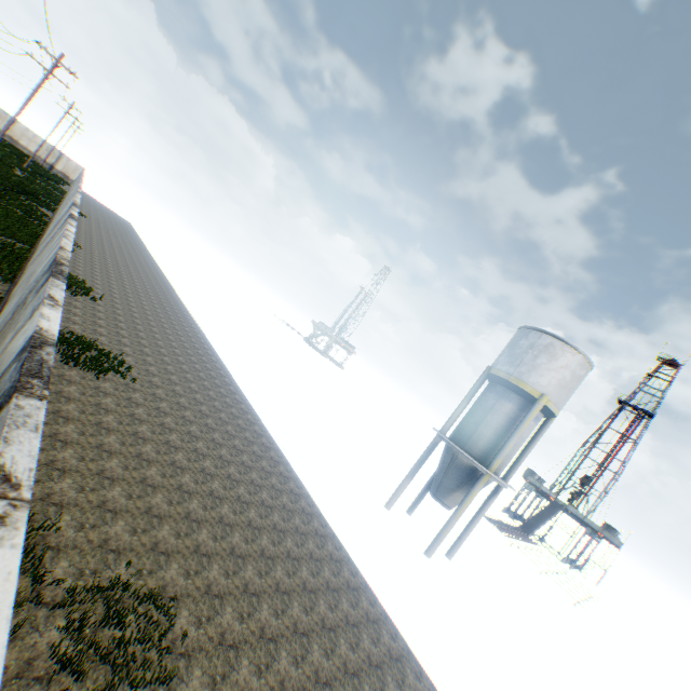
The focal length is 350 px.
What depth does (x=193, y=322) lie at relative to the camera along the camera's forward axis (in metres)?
28.5

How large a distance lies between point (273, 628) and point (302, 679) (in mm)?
1042

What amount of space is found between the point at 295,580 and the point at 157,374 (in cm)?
1013

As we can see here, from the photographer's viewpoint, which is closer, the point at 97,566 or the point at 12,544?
the point at 12,544

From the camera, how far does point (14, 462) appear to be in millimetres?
2219

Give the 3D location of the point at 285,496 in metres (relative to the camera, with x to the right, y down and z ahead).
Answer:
(-2.22, 5.59, 12.81)

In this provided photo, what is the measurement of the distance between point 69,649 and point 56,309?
15.5 ft

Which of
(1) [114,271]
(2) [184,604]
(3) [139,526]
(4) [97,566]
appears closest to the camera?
(4) [97,566]

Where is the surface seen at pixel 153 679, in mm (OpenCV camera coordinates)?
(-2825, 4927, 5094)

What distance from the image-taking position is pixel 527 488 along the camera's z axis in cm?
5525

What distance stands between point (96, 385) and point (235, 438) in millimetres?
5392

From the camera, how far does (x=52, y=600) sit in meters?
5.20

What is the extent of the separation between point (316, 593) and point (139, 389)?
9.10 meters

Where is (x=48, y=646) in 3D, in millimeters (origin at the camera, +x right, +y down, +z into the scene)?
(-4056, 4100, 4711)

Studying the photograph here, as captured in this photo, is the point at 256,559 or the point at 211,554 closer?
the point at 211,554

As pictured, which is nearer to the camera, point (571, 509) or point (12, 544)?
point (12, 544)

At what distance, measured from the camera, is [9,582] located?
1652 mm

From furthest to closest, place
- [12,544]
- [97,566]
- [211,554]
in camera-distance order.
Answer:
1. [211,554]
2. [97,566]
3. [12,544]

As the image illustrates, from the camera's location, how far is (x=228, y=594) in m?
7.36

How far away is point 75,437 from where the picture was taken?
8.42 m

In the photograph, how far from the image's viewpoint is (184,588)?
6.80 metres

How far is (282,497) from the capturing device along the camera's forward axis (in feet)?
41.3

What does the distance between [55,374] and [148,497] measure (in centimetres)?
505
